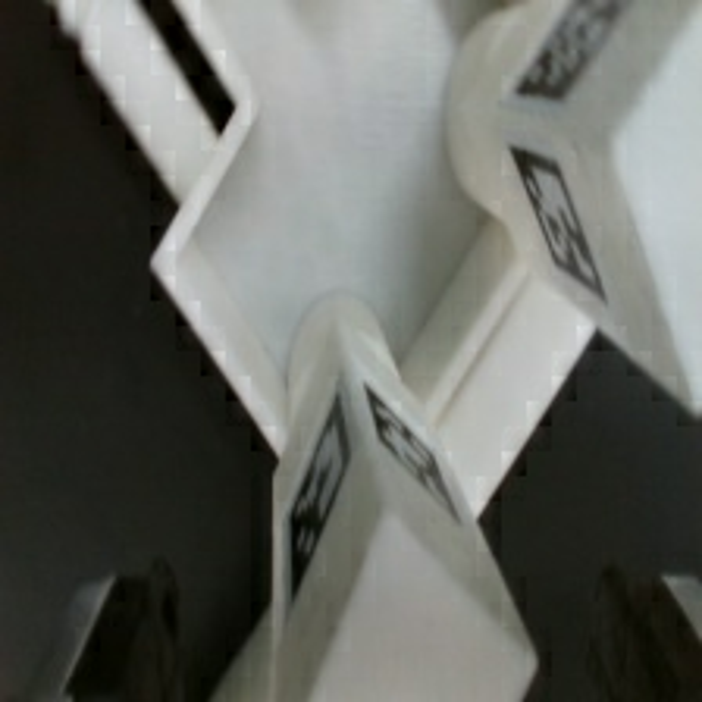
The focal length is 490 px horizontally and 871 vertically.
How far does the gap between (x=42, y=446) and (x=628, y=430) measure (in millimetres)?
199

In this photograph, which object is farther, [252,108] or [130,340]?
[130,340]

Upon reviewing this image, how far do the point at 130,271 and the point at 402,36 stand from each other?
3.55 inches

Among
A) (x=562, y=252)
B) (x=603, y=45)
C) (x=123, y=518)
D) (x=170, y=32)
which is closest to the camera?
(x=603, y=45)

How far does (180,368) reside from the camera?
155 millimetres

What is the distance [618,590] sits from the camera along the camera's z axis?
0.253 ft

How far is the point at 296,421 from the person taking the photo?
0.135 metres

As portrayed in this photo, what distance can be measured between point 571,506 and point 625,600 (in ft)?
0.382

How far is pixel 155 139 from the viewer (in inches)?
5.02

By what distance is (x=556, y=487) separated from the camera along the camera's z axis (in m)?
0.182

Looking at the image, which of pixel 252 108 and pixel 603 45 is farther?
pixel 252 108

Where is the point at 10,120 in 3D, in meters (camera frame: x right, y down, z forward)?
(-0.096, -0.035, 0.137)

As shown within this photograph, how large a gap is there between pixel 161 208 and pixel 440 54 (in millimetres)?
87

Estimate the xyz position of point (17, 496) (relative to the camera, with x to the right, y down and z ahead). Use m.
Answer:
(-0.106, 0.027, 0.155)

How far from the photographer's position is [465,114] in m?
0.134

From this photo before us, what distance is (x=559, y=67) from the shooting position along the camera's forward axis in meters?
0.096

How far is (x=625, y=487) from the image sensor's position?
0.611 ft

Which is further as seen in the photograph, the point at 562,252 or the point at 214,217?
the point at 214,217

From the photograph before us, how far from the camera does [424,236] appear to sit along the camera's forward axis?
158 mm

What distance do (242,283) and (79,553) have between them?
0.240 feet

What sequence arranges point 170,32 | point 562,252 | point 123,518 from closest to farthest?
point 562,252
point 170,32
point 123,518

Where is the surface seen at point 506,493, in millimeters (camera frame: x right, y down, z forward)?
(54, 30, 180)

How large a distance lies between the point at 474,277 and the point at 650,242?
0.257 feet
